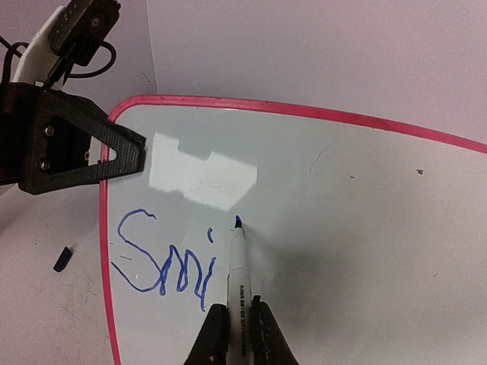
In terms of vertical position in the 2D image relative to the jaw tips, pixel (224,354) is further down.
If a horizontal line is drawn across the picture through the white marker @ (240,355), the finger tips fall above it.
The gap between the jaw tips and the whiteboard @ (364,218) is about 82 millimetres.
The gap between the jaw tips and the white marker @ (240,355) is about 24 millimetres.
